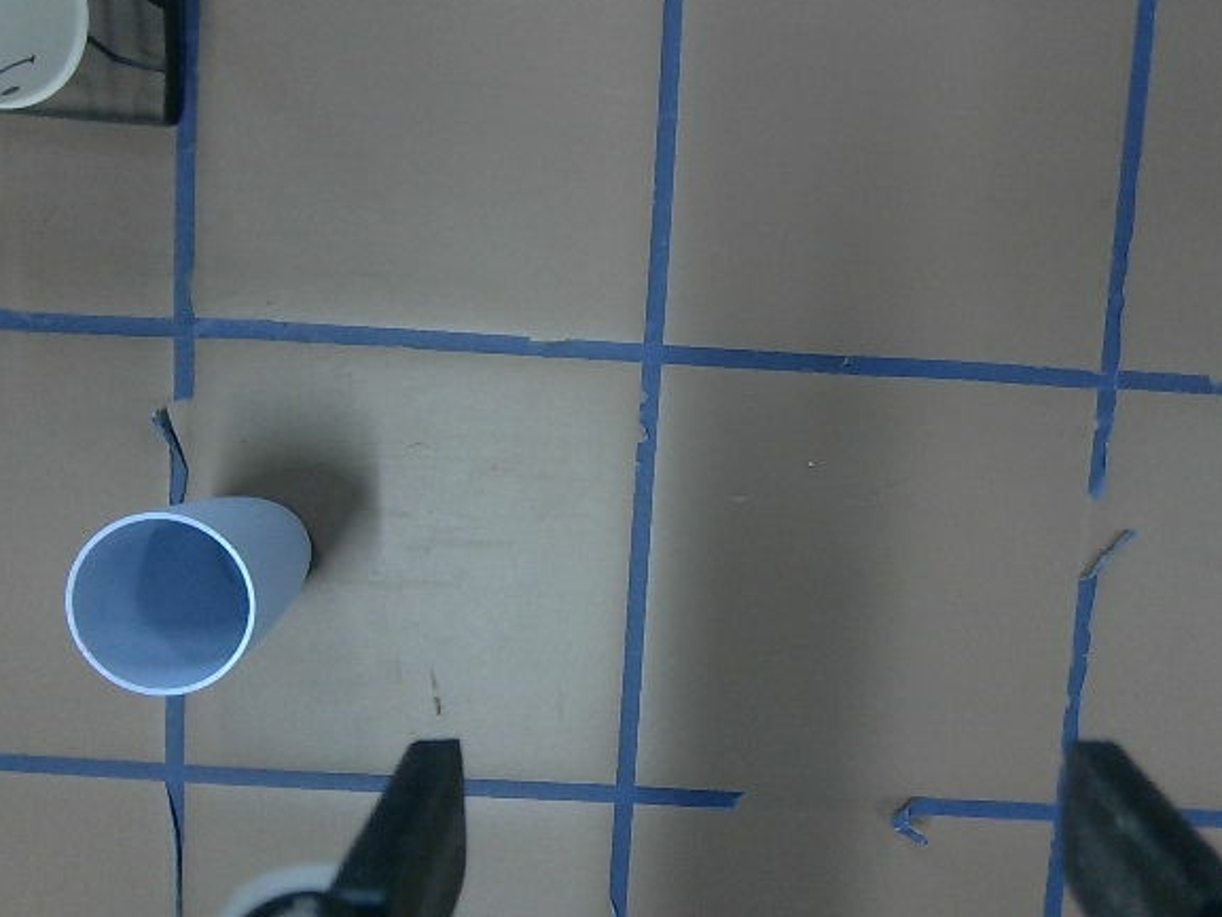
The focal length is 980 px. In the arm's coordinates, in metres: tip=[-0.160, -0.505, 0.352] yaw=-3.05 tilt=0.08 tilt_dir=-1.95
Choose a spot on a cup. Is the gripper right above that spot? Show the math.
Cup: at (176, 587)
Going straight down, the gripper lands at: (684, 494)
Offset right in the image ~ -0.249 m
Offset up in the image ~ -0.034 m
Image right, in the arm's axes = (cos(yaw), sin(yaw)) = (cos(-3.05), sin(-3.05)) = (-0.996, -0.091)
Image up, in the arm's axes = (-sin(yaw), cos(yaw)) = (0.091, -0.996)
Move = offset right * image right + offset up * image up = -0.249 * (-0.996, -0.091) + (-0.034) * (0.091, -0.996) = (0.245, 0.057) m
Goal = tip + move = (-0.160, -0.505) + (0.245, 0.057) = (0.085, -0.448) m
Length of the move = sqrt(0.245**2 + 0.057**2) = 0.252 m
Lined up (within 0.02 m)? 0.252 >= 0.02, so no
